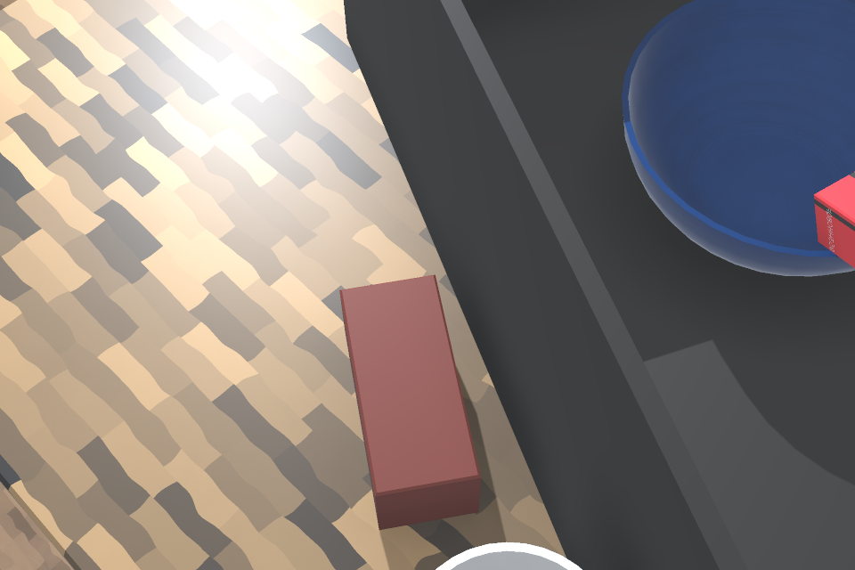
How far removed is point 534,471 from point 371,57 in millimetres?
225

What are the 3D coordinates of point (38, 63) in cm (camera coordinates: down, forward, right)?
(-12.0, 64.4, -21.0)

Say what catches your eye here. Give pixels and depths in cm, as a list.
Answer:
- bowl (746, 125): 60.6 cm

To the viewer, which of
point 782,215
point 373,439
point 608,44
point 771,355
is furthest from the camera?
point 608,44

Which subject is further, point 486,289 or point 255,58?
point 255,58

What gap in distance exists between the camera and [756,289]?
56.0cm

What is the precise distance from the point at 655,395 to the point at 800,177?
285mm

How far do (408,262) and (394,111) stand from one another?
2.90 inches

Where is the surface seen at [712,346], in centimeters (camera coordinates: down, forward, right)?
(2.8, 54.4, 13.0)

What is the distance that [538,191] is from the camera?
38.5cm

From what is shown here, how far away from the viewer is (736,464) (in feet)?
1.684

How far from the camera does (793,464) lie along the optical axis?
51.3 centimetres

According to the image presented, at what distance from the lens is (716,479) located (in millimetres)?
510

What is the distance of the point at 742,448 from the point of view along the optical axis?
51.7 centimetres

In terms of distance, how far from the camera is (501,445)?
0.523 meters

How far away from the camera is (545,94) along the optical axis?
0.625m

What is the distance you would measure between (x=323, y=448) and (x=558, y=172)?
0.610 ft
